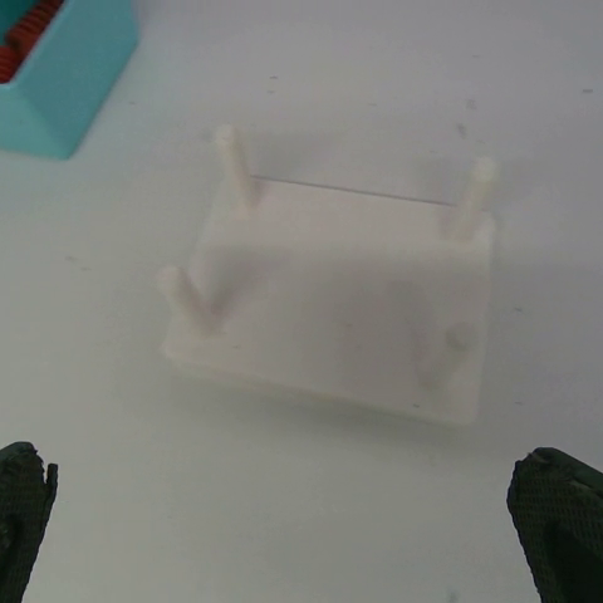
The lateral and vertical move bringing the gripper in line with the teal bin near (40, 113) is 0.15 m left and 0.04 m up.
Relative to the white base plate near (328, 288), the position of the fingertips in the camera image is lower.
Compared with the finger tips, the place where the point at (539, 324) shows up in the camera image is higher.
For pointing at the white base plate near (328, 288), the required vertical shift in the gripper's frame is down.
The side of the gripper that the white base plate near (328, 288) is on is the right.
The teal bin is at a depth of 0.31 m.
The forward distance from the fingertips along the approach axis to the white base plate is 0.18 m.
